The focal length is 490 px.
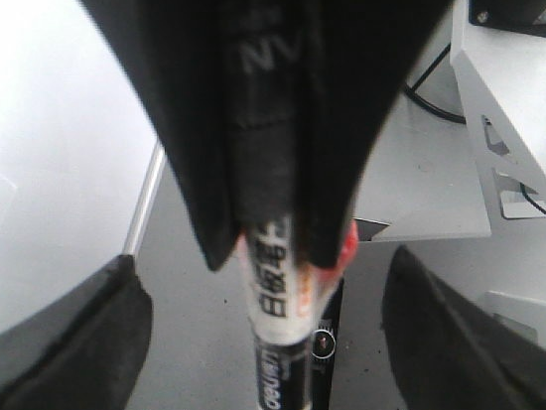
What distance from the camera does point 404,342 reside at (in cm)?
11.4

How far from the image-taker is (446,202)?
3.978 feet

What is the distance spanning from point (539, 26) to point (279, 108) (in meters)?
0.439

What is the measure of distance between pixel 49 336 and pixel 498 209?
0.536 meters

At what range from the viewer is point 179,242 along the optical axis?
43.28 inches

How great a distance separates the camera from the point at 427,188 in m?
1.219

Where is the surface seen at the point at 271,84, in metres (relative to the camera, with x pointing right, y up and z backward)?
(0.000, 0.017, -0.070)

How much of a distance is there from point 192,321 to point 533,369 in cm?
102.4

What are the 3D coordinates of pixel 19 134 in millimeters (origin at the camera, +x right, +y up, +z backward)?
(-167, 46, -319)

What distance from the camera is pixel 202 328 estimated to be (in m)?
1.052

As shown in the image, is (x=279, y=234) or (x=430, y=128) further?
(x=430, y=128)

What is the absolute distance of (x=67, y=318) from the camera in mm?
91

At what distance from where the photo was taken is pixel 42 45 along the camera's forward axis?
1.078 ft

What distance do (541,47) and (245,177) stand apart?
445 millimetres

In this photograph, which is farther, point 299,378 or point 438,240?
point 438,240

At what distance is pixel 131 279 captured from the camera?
11.5 centimetres

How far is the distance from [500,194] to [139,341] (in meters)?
0.494

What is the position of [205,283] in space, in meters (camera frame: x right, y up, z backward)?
(-0.147, -0.171, -1.078)

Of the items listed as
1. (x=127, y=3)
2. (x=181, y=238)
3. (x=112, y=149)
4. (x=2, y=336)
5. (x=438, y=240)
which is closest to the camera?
(x=127, y=3)

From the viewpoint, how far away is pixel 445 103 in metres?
1.289

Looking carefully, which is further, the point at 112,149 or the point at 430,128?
the point at 430,128

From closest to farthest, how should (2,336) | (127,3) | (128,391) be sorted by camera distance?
(127,3) → (2,336) → (128,391)
